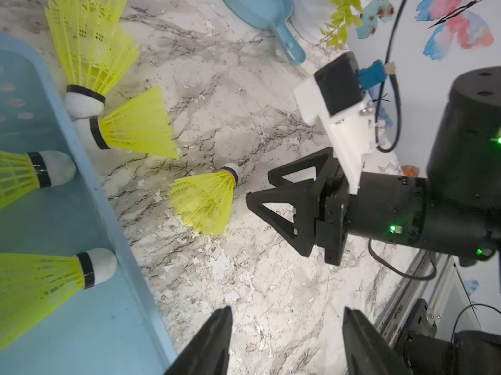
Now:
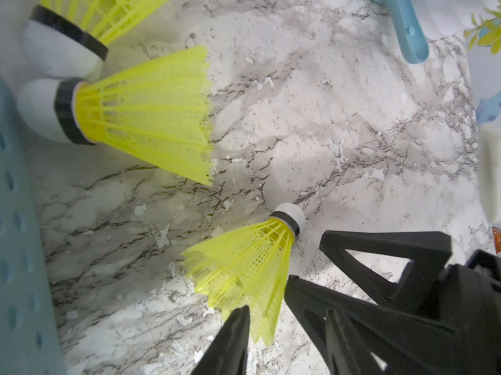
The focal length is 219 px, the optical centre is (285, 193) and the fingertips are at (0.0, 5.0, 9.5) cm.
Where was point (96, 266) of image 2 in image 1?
[124, 215]
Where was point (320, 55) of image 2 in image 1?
[232, 73]
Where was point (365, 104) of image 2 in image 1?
[273, 97]
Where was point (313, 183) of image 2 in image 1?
[246, 153]
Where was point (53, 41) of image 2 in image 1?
[81, 100]
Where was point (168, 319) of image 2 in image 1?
[172, 241]
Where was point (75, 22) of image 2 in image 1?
[89, 88]
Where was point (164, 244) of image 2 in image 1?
[159, 200]
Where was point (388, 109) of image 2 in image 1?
[291, 97]
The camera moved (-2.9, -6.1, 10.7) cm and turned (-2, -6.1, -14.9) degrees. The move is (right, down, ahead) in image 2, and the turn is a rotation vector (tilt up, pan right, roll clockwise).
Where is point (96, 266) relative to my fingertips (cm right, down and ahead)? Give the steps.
Match in image 1: (124, 215)
Lens distortion: small
With the camera's turn undone = (124, 215) rotated by (2, 6.1, 14.9) degrees = (158, 170)
Disparity in y = 170 - 266 = -96 px
Pixels from centre = 170 - 193 = -23 px
Depth = (focal length * move down - pixels from centre * move ahead) / disparity = (219 * (-6.1) - (-23) * 10.7) / (-96) = (-1335.9 - (-246.1)) / (-96) = -1089.8 / (-96) = 11.4 cm
Right of the camera ≈ -9.9 cm
Down from the camera ≈ 3.5 cm
Offset = (right, down, depth) - fingertips = (-9.9, 3.5, 11.4) - (0.0, 5.0, 9.5) = (-9.9, -1.5, 1.9) cm
Would closing now pinch that exact spot? no
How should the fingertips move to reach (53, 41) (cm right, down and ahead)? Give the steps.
Match in image 1: (81, 100)
Lens distortion: small
With the camera's turn undone = (81, 100) rotated by (2, 6.1, 14.9) degrees = (146, 55)
Disparity in x = 146 - 53 = 93 px
Pixels from centre = 146 - 285 = -139 px
Depth = (focal length * move right - pixels from centre * move ahead) / disparity = (219 * (-2.9) - (-139) * 10.7) / 93 = (-635.1 - (-1487.3)) / 93 = 852.2 / 93 = 9.2 cm
Right of the camera ≈ -9.8 cm
Down from the camera ≈ -6.0 cm
Offset = (right, down, depth) - fingertips = (-9.8, -6.0, 9.2) - (0.0, 5.0, 9.5) = (-9.8, -11.0, -0.3) cm
Would closing now pinch that exact spot? no
